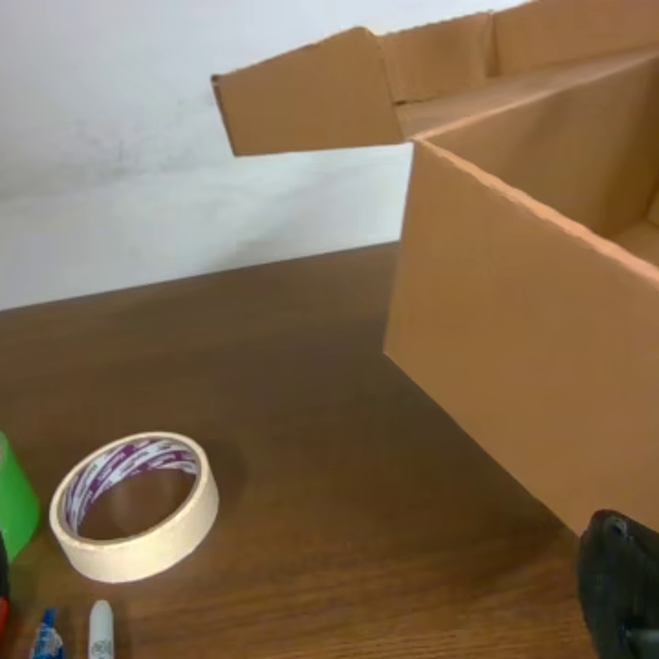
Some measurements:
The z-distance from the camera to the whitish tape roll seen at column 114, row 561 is two hundred ninety-eight millimetres.
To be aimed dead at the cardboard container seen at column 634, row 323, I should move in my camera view up.
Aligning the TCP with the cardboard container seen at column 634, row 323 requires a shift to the right.
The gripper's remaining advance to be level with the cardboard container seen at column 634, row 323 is sixty-one millimetres.
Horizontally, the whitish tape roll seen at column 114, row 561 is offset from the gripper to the left.
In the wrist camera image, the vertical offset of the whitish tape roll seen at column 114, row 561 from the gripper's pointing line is one hundred sixty-three millimetres down.
